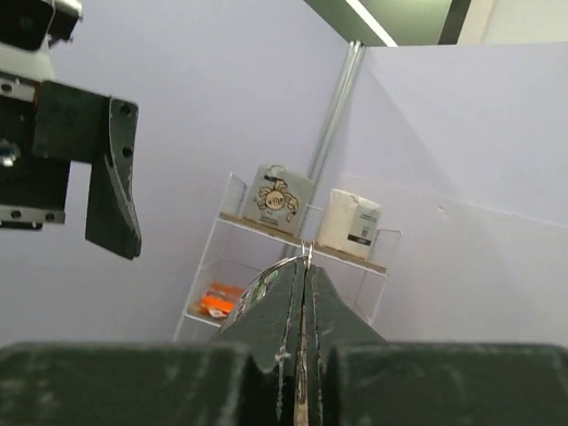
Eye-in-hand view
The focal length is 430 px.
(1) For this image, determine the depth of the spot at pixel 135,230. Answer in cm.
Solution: 25.2cm
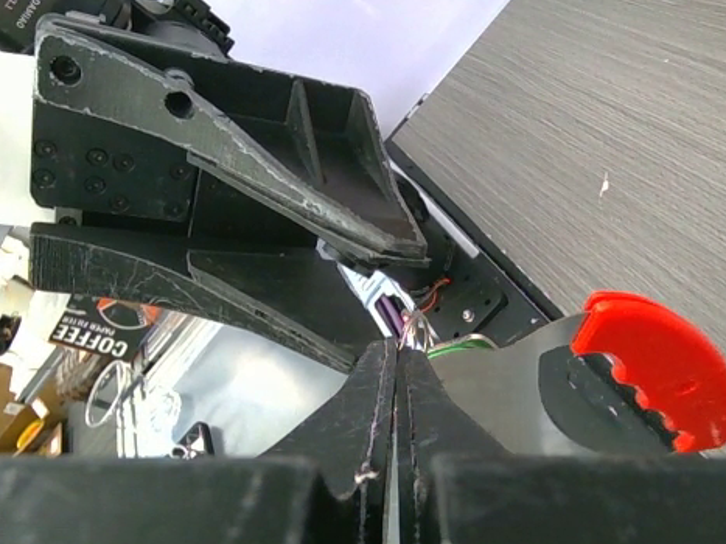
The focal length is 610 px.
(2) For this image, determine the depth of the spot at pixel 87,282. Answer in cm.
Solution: 20.5cm
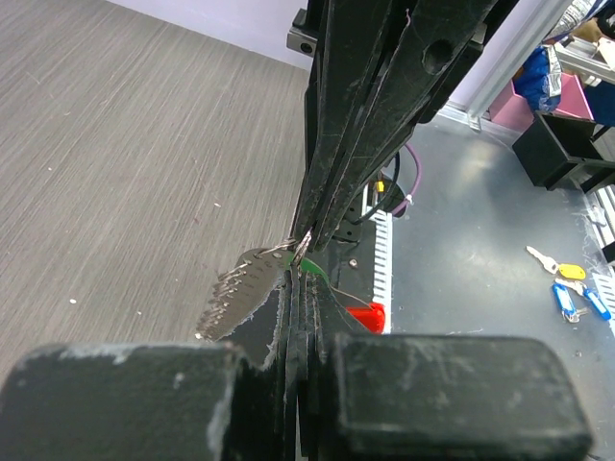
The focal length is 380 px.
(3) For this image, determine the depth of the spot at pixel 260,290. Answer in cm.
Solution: 17.1cm
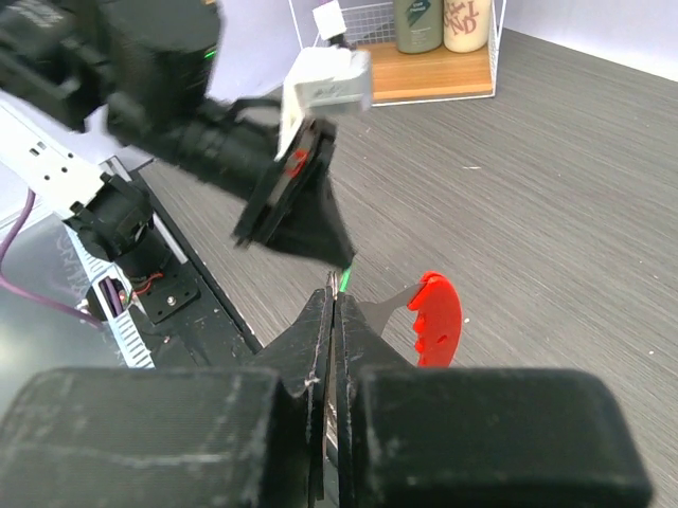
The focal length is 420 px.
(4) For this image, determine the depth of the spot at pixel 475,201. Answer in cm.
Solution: 54.4cm
